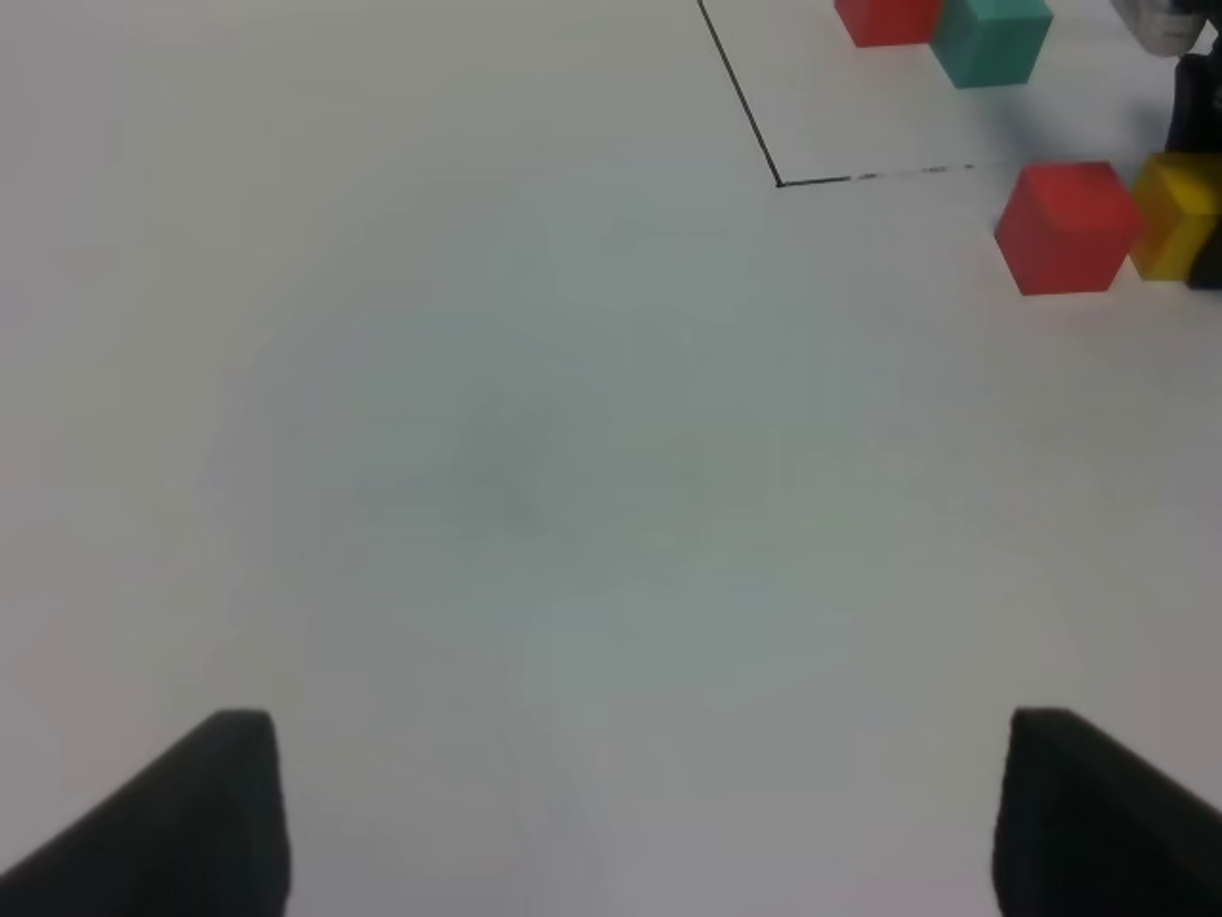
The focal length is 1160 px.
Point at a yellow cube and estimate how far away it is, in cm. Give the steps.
Position in the image: (1177, 191)
Edge pixels: (1177, 153), (1177, 279)
Apparent span = 279 − 153 = 126 px
Physical span ≈ 5.3 cm
Distance = focal length × physical span ÷ apparent span = 1160 × 5.3 ÷ 126 = 48.8 cm
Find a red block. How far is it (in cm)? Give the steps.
Position in the image: (1072, 220)
Edge pixels: (997, 231), (1140, 225)
Apparent span = √((1140 − 997)² + (231 − 225)²) = 143 px
Physical span ≈ 5.8 cm
Distance = focal length × physical span ÷ apparent span = 1160 × 5.8 ÷ 143 = 47.0 cm
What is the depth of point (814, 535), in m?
0.423
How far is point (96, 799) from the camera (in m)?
0.358
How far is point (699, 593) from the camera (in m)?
0.407
